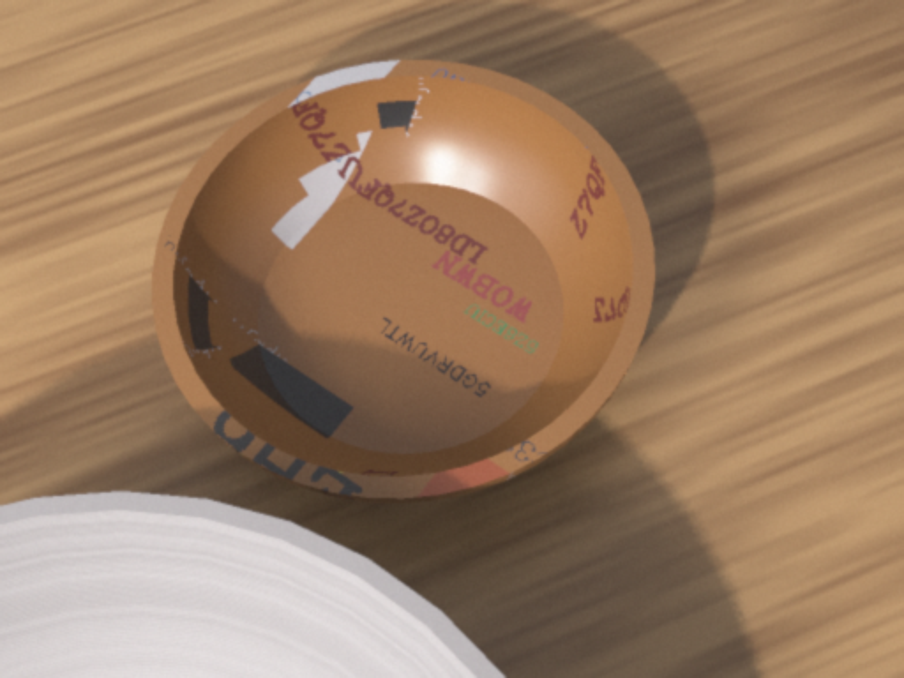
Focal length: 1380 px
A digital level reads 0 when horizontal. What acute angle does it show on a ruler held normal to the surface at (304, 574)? 23 degrees
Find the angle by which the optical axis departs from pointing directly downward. 27 degrees
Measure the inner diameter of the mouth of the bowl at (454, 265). 83 mm
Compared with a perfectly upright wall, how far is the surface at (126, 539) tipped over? 23 degrees
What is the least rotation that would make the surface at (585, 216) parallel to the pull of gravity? 35 degrees
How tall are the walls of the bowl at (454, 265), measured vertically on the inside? 19 mm
